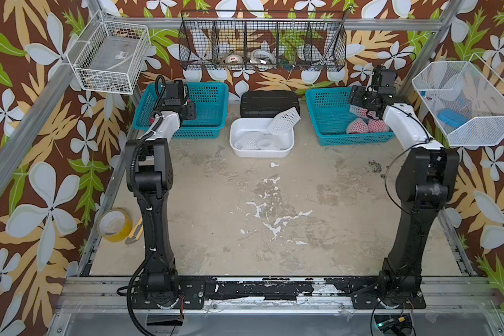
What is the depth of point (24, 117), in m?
0.624
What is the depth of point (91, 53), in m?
0.853
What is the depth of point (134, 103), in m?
1.228
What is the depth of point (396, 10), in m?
0.935
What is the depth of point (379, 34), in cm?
100.0
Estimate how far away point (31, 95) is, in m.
0.654
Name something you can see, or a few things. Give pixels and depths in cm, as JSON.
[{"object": "removed white foam net", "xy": [251, 141], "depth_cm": 101.0}, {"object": "blue object in basket", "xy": [447, 116], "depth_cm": 80.7}, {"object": "black base rail", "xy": [223, 290], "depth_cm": 76.6}, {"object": "white wire basket", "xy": [106, 56], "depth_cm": 87.1}, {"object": "white item in wire basket", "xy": [259, 56], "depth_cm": 101.0}, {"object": "tape roll in wire basket", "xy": [233, 58], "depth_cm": 98.1}]
